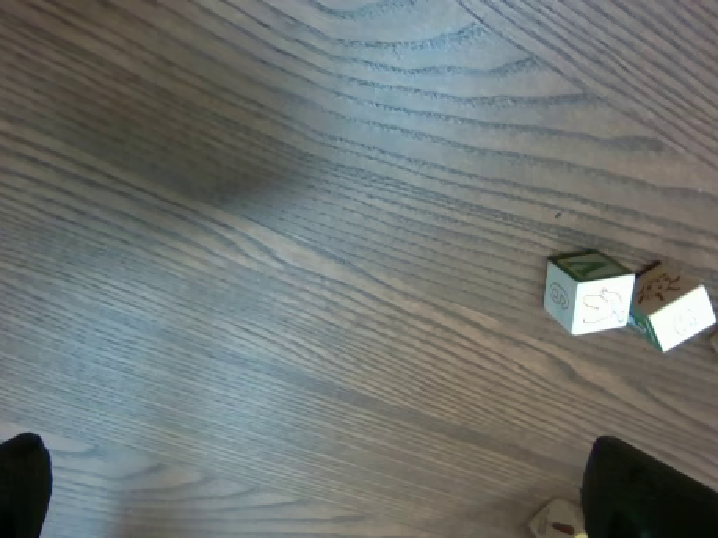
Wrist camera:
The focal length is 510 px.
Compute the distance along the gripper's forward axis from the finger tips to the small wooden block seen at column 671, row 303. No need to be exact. 16 centimetres forward.
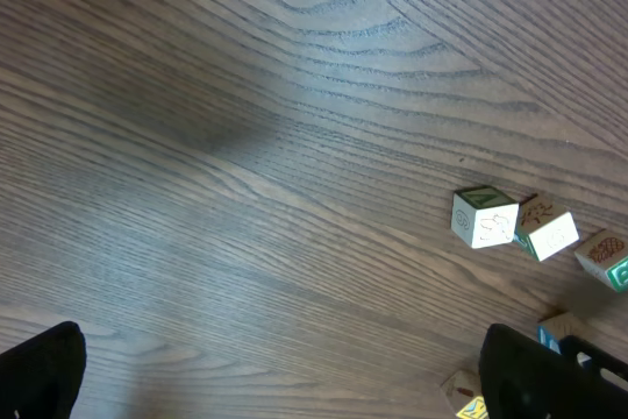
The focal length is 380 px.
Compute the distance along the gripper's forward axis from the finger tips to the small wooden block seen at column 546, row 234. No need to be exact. 16 centimetres forward.
